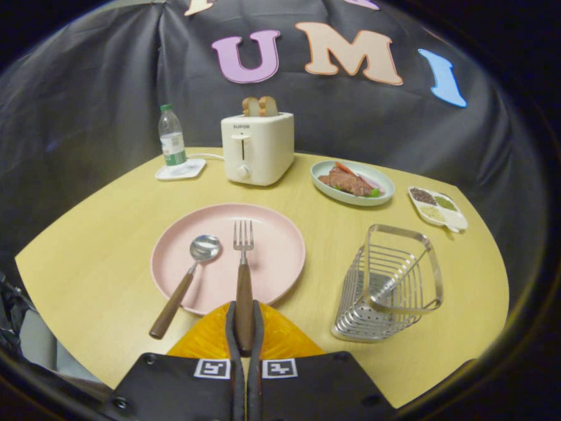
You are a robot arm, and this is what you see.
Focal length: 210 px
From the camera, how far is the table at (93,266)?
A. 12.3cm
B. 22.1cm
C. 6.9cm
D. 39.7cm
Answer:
B. 22.1cm
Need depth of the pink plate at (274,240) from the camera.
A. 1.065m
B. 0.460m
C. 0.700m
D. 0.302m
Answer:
D. 0.302m
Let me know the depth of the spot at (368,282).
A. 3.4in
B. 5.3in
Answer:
B. 5.3in
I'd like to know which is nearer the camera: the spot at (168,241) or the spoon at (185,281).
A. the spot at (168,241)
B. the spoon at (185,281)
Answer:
B. the spoon at (185,281)
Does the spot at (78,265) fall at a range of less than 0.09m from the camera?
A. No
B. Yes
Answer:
A. No
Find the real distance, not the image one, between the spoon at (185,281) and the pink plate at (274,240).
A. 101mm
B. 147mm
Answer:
B. 147mm
